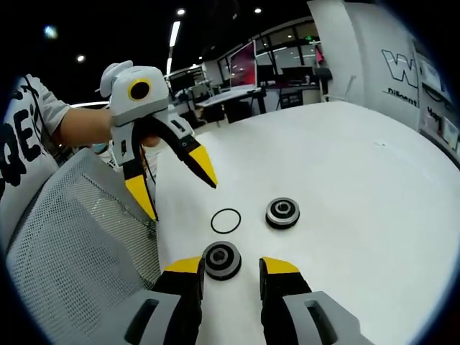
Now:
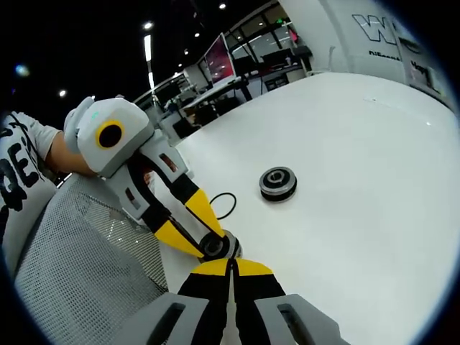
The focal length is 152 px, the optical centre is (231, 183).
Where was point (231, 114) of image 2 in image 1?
[244, 123]
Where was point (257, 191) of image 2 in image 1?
[262, 215]
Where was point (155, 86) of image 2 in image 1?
[171, 73]
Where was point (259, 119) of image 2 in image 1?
[272, 138]
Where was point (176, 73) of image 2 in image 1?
[194, 65]
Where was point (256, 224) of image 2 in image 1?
[257, 246]
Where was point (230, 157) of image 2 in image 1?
[239, 172]
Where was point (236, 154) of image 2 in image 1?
[245, 170]
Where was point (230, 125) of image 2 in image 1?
[241, 136]
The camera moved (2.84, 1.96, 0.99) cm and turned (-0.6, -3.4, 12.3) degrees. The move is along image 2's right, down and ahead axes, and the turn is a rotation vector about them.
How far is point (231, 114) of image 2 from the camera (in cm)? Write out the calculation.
Same point in image 1: (244, 123)
Lens distortion: too large to triangulate
Depth ≈ 51.9 cm
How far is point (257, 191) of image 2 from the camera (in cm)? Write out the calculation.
Same point in image 1: (262, 215)
Lens distortion: small
With the camera's turn undone = (262, 215) rotated by (0.6, 3.4, -12.3) degrees = (277, 205)
Shift in x = 277 - 257 = 20 px
Pixels from centre = 277 - 231 = 46 px
Depth = (focal length · move right - pixels from centre · move ahead) / shift = (152 · 2.84 - 46 · 0.99) / 20 = (431.68 - 45.54) / 20 = 386.14 / 20 = 19.3 cm
